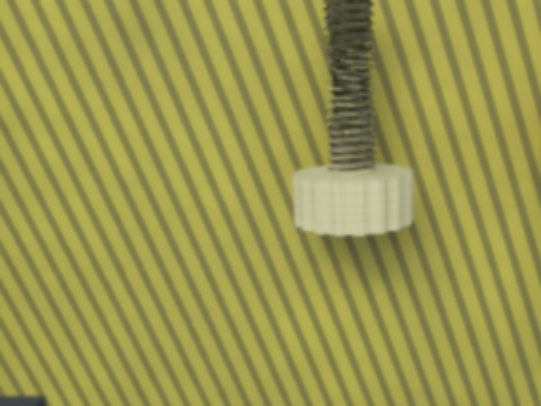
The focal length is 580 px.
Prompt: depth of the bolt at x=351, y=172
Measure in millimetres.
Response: Maybe 220mm.

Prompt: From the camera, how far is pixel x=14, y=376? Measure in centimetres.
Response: About 30.2cm.

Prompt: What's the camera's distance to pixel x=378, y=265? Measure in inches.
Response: Somewhere near 10.2in.

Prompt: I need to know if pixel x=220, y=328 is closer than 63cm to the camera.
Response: yes

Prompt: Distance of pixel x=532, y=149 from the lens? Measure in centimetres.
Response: About 23.9cm.

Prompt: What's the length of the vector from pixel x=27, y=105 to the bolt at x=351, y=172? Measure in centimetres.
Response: Around 14.7cm, point to point.

